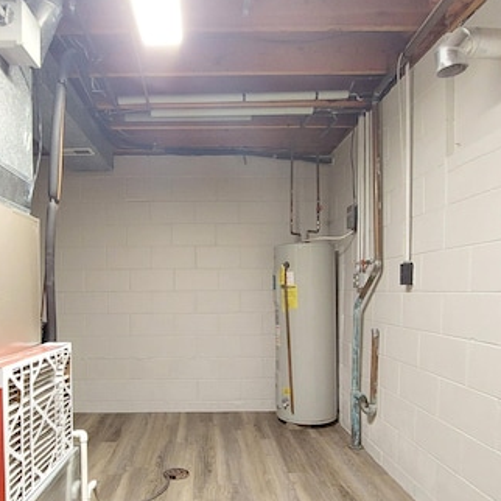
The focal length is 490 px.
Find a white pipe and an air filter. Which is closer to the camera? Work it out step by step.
White pipe: pixel (409, 161), depth ≈ 253.4 cm
Air filter: pixel (19, 428), depth ≈ 170.7 cm
Comparison: 170.7 < 253.4
Closer: air filter
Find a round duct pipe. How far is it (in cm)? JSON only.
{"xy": [484, 47], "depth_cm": 172.9}
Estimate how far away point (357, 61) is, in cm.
257.5
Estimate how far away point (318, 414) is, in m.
3.628
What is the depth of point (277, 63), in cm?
256.9
